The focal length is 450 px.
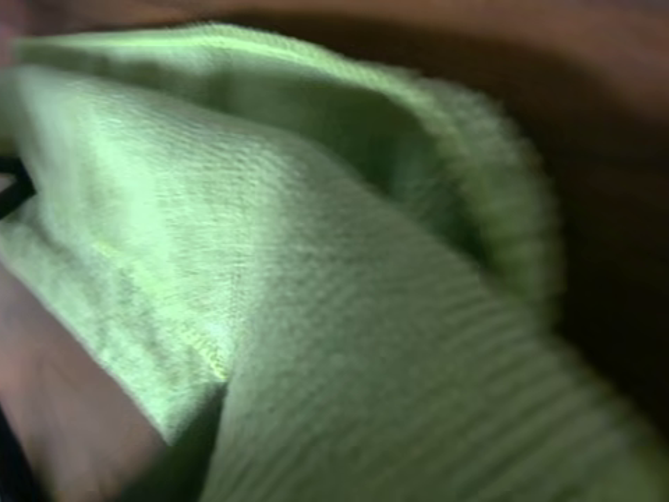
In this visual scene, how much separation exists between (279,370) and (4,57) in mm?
306

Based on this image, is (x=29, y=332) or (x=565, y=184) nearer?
(x=565, y=184)

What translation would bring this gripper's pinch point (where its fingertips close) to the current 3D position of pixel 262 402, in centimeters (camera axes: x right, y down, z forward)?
(-0.2, -1.3, -3.1)

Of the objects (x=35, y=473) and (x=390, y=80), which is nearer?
(x=390, y=80)

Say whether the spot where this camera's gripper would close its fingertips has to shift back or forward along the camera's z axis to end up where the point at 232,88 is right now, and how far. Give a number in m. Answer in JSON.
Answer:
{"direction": "forward", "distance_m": 0.021}

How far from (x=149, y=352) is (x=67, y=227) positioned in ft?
0.26

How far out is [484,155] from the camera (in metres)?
0.07

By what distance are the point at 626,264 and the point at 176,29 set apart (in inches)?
5.11

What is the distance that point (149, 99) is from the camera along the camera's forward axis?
129 mm

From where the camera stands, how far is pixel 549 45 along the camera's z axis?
68 mm

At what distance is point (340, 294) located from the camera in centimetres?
6.8

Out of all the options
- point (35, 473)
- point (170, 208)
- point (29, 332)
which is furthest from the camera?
point (35, 473)

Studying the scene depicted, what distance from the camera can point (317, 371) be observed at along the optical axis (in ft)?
0.20

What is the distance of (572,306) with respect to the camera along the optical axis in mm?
73

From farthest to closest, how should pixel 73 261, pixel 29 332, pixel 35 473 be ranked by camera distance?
pixel 35 473, pixel 29 332, pixel 73 261

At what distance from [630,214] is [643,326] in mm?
16

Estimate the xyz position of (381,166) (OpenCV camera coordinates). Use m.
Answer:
(0.009, -0.016, 0.088)

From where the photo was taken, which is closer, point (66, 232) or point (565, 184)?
point (565, 184)

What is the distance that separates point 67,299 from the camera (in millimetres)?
190

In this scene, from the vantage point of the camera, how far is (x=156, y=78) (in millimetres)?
141

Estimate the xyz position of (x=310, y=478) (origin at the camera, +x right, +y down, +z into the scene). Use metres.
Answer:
(-0.003, 0.028, 0.055)

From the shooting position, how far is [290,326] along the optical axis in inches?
2.69

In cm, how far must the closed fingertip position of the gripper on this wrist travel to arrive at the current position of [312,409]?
3.9

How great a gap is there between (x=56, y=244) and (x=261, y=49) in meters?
0.15

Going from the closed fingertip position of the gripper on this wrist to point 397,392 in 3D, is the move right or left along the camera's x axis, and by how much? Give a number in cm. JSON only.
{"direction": "right", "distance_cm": 1.7}

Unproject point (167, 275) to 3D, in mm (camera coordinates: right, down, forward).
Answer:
(-50, 7, 132)

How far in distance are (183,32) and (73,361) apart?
0.22m
